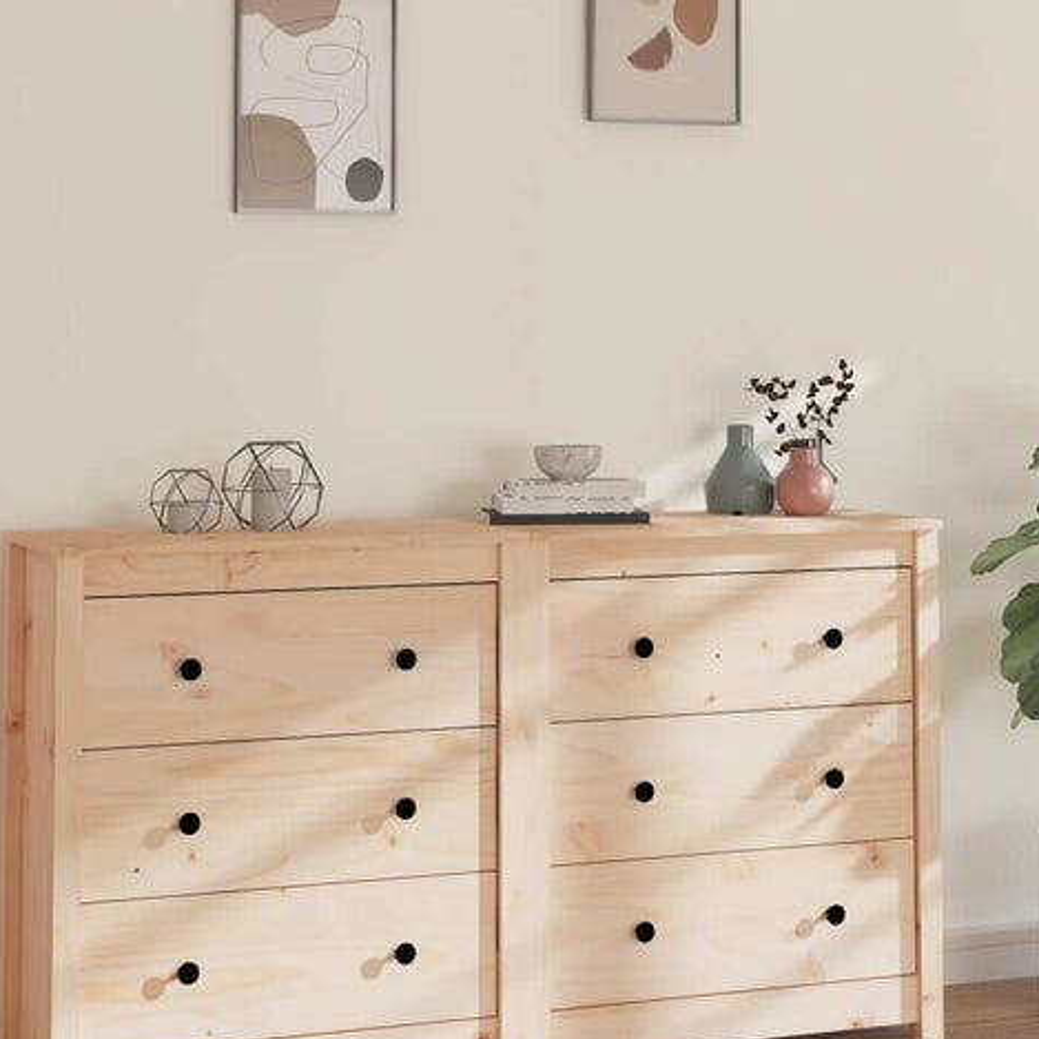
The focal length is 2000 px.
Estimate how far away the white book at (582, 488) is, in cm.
324.6
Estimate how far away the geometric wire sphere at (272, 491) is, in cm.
329.5
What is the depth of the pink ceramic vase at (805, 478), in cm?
346.9
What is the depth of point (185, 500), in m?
3.232
